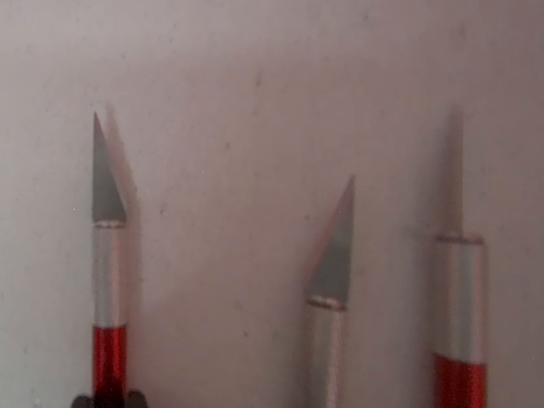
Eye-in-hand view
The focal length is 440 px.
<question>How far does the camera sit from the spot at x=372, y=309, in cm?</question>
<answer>10.3 cm.</answer>
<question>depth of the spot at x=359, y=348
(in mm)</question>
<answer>103 mm.</answer>
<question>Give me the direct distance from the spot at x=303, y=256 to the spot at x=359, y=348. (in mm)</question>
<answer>20 mm.</answer>
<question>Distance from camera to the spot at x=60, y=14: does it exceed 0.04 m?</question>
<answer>Yes.</answer>
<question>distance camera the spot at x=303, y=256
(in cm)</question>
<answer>10.2 cm.</answer>
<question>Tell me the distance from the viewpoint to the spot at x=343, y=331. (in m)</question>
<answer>0.101 m.</answer>
